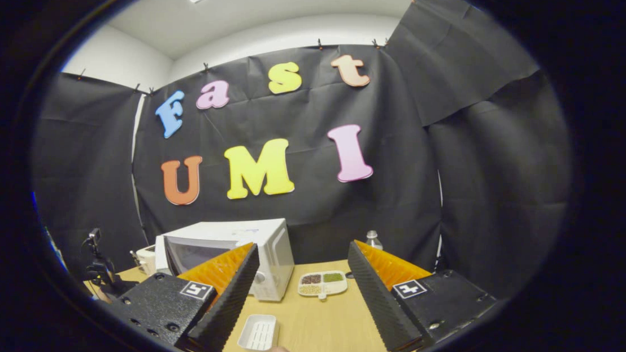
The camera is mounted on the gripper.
Input: How do the divided food tray at x=323, y=283 and the surface at x=153, y=139 compare, which is closer to the camera?
[A] the divided food tray at x=323, y=283
[B] the surface at x=153, y=139
Output: [A] the divided food tray at x=323, y=283
Input: Of the surface at x=289, y=102 and the surface at x=446, y=177, which sits deeper in the scene?
[A] the surface at x=289, y=102
[B] the surface at x=446, y=177
Output: [A] the surface at x=289, y=102
Input: Are the camera and the surface at x=290, y=39 more than 500mm apart?
[A] Yes
[B] No
Output: [A] Yes
Input: Report the depth value at the surface at x=291, y=65.
[A] 921mm
[B] 1458mm
[C] 2308mm
[D] 3652mm
Output: [A] 921mm
Input: Estimate the distance from the camera to the surface at x=178, y=80.
[A] 239mm
[B] 454mm
[C] 863mm
Output: [C] 863mm
